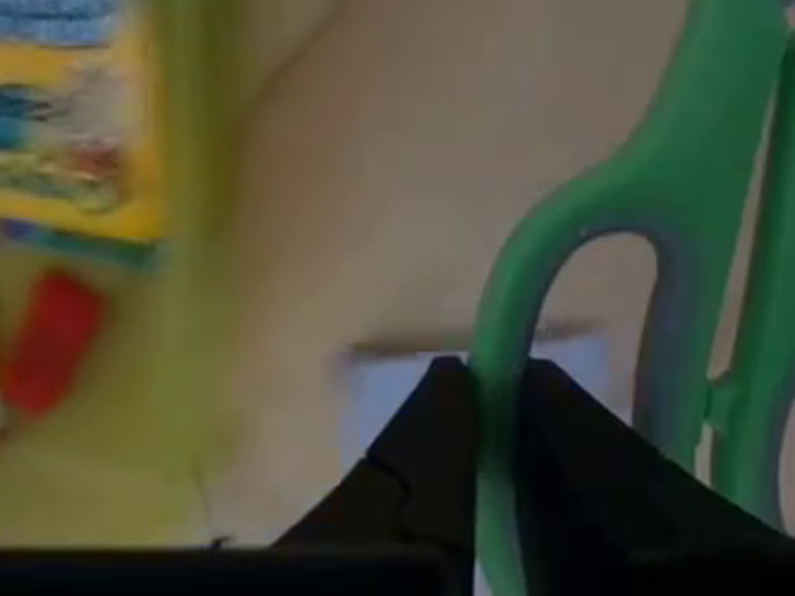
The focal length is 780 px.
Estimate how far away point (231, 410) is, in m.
0.235
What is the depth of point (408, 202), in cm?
20.1
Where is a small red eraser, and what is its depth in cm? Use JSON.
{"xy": [63, 321], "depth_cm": 21.7}
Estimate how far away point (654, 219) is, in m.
0.106
